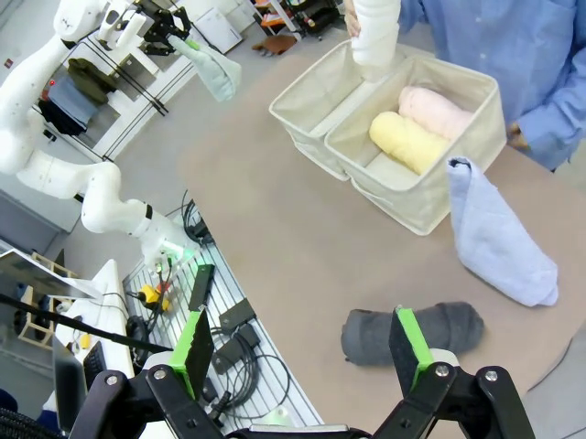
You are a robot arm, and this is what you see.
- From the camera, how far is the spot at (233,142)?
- about 101.6cm
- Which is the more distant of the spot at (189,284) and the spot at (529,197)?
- the spot at (189,284)
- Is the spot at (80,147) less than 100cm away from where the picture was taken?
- no
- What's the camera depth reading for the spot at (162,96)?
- about 386.6cm
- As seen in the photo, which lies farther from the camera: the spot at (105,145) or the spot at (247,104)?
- the spot at (105,145)
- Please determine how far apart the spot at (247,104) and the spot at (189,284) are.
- about 63.6cm
